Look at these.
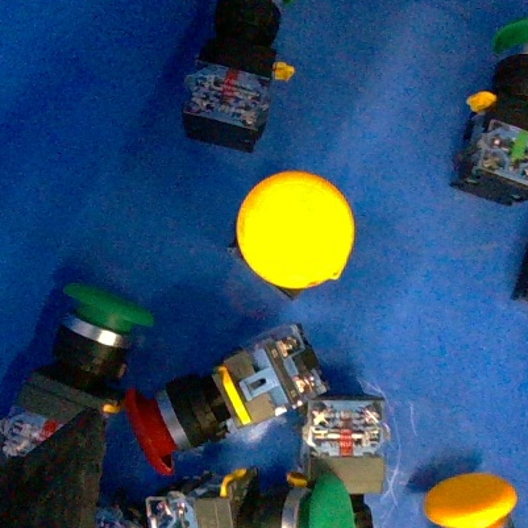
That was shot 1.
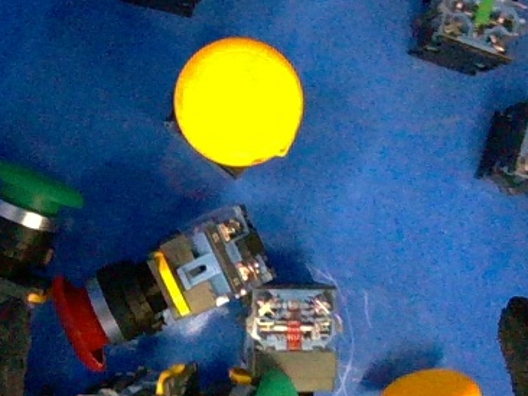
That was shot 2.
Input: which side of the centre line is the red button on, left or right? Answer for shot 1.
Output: left
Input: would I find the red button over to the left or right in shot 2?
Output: left
